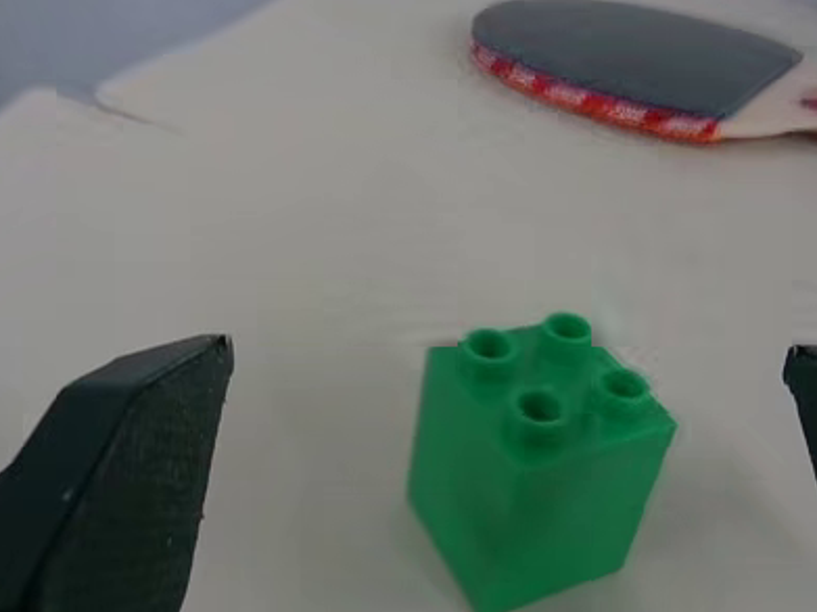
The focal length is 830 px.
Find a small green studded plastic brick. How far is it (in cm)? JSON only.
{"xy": [533, 466], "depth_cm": 12.1}
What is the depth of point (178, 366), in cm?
8.5
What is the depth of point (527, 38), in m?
0.392
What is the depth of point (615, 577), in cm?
14.9
